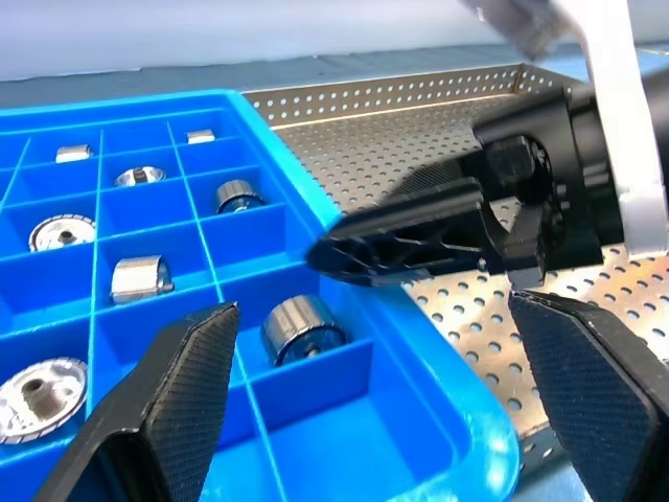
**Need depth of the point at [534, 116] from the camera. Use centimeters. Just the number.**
13.3

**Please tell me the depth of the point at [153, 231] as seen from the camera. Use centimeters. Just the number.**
22.7

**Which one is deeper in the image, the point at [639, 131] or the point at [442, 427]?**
point at [442, 427]

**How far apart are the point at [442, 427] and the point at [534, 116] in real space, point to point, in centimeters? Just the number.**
10.5

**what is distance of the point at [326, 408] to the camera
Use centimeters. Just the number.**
17.6

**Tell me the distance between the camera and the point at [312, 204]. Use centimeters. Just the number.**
21.7

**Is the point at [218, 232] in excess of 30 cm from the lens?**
No

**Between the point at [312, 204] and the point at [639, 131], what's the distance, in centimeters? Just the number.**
14.2

